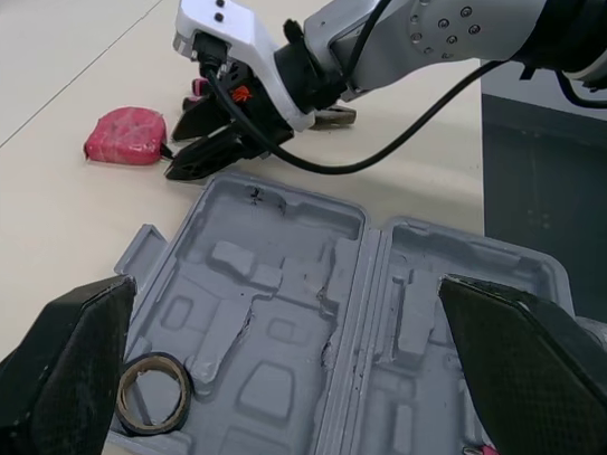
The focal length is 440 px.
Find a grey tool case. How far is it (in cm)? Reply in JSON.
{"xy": [300, 313], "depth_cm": 27.3}
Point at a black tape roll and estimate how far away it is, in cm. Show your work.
Position in the image: (161, 362)
Endpoints: (153, 352), (153, 434)
Size in pixels = 434 - 352 = 82 px
True size ≈ 4.3 cm
Distance from the camera = focal length · true size / size in pixels = 440 · 4.3 / 82 = 23.1 cm
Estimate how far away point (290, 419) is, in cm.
23.2
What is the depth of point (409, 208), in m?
0.342
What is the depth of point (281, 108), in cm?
29.4
